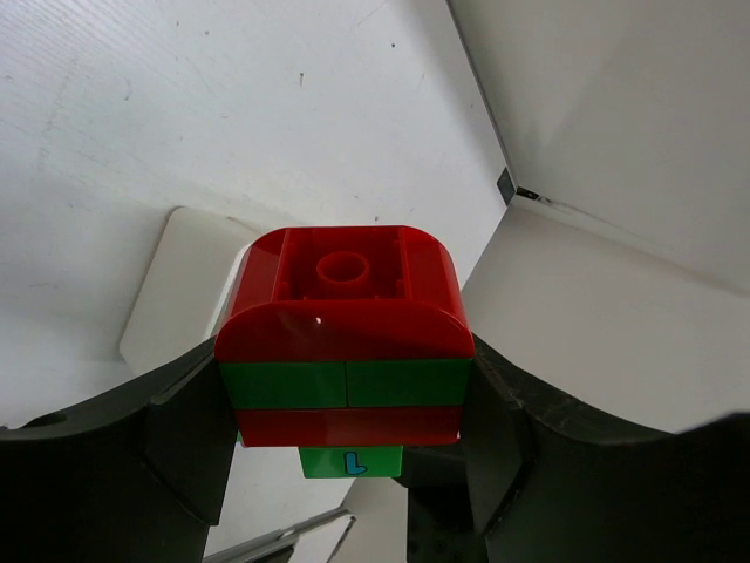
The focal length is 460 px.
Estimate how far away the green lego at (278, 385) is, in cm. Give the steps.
Physical size ~ 3.2 cm
Endpoints: (225, 385), (345, 385)
Size in pixels = 345 - 225 = 120 px
Depth = focal length * physical size / size in pixels = 460 * 3.2 / 120 = 12.3 cm
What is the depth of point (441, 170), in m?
0.611
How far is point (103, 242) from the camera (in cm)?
30.1
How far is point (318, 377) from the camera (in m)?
0.118
